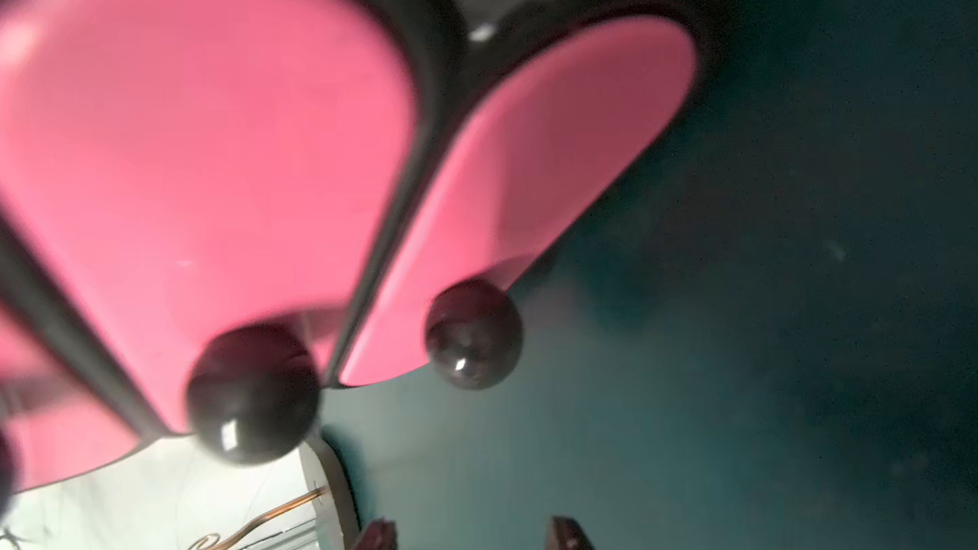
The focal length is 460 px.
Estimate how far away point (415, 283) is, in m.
0.115
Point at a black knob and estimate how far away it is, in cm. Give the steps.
Pixel: (475, 324)
Endpoints: (453, 286), (495, 384)
Apparent size = sqrt((495 - 453)^2 + (384 - 286)^2) = 107 px
Real size: about 2.8 cm
Distance from the camera = focal length * real size / apparent size = 460 * 2.8 / 107 = 12.0 cm
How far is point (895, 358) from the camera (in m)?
0.079
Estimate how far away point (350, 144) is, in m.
0.069
